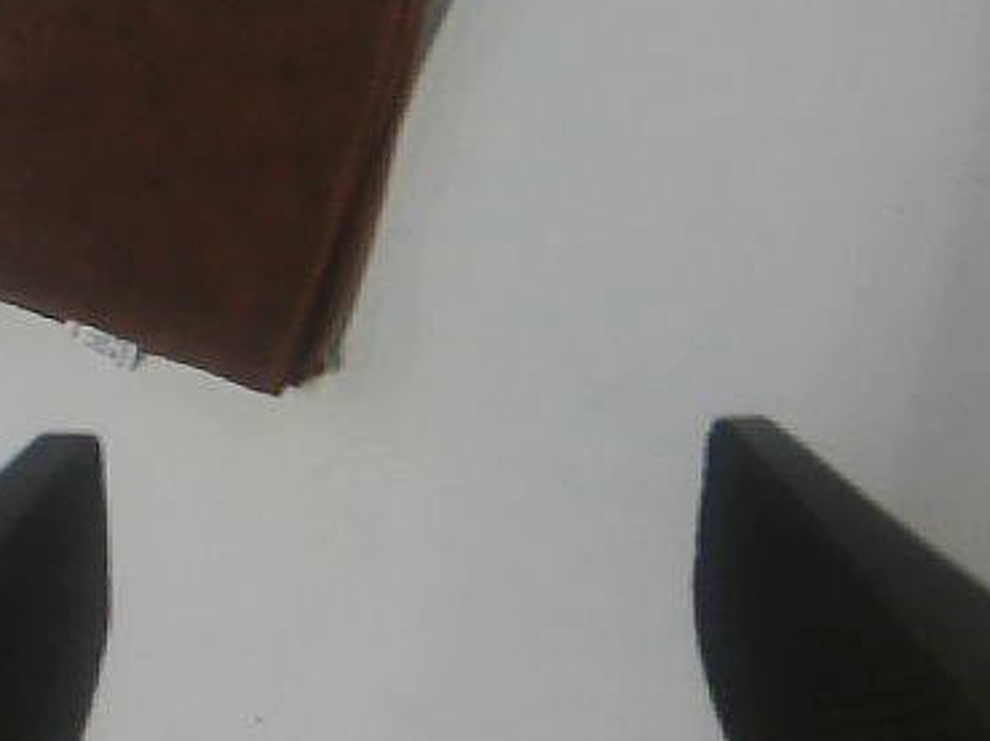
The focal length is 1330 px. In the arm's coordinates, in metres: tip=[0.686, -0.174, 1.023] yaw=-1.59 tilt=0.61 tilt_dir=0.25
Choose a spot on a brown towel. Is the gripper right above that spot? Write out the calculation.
Brown towel: pixel (127, 135)
Going straight down, the gripper lands at: (542, 489)
Gap right in the image: about -0.127 m
Gap up in the image: about 0.109 m
Image right, in the arm's axes = (cos(yaw), sin(yaw)) = (cos(-1.59), sin(-1.59)) = (-0.019, -1.000)
Image up, in the arm's axes = (-sin(yaw), cos(yaw)) = (1.000, -0.019)
Move = gap right * image right + gap up * image up = -0.127 * (-0.019, -1.000) + 0.109 * (1.000, -0.019) = (0.111, 0.125) m
Goal = tip + move = (0.686, -0.174) + (0.111, 0.125) = (0.797, -0.049) m
Length of the move = sqrt(0.111^2 + 0.125^2) = 0.167 m
Lined up (within 0.02 m)? 0.167 >= 0.02, so no
